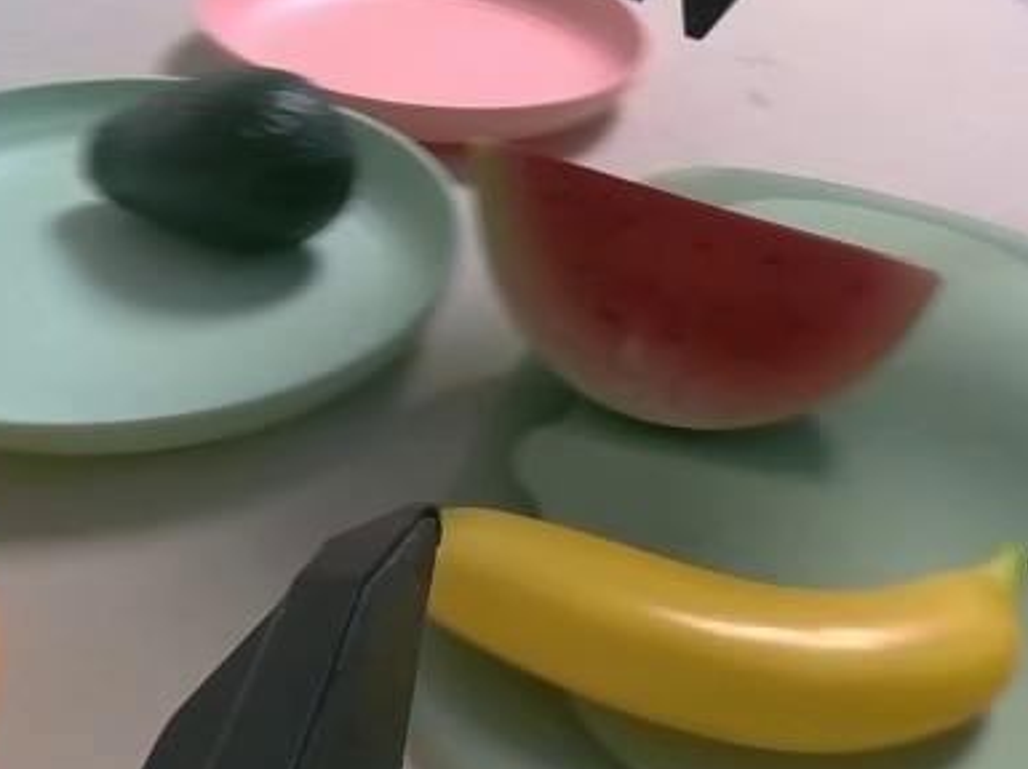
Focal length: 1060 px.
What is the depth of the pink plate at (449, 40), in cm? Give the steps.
Physical size ~ 18.2 cm
Endpoints: (217, 40), (647, 40)
Apparent size = 647 - 217 = 430 px
Depth = focal length * physical size / apparent size = 1060 * 18.2 / 430 = 44.9 cm
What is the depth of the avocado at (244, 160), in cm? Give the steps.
Physical size ~ 7.9 cm
Endpoints: (86, 160), (356, 160)
Apparent size = 356 - 86 = 270 px
Depth = focal length * physical size / apparent size = 1060 * 7.9 / 270 = 31.0 cm
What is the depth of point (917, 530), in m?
0.289
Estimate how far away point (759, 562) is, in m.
0.275
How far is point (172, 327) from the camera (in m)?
0.315
